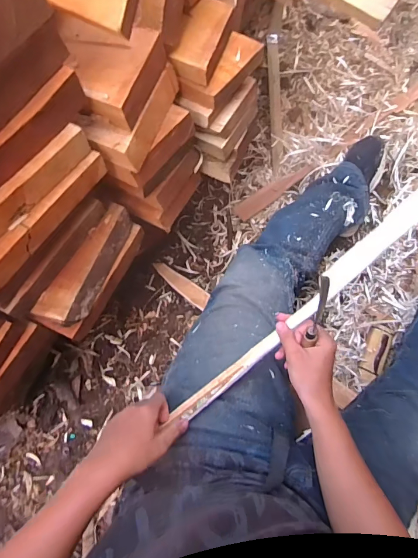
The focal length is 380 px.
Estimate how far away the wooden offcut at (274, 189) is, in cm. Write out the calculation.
Endpoints: (236, 216), (313, 165)
True size ≈ 22.8 cm
Size in pixels = √((313 - 236)² + (216 - 165)²) = 92 px
Distance = focal length · true size / size in pixels = 380 · 22.8 / 92 = 94.2 cm
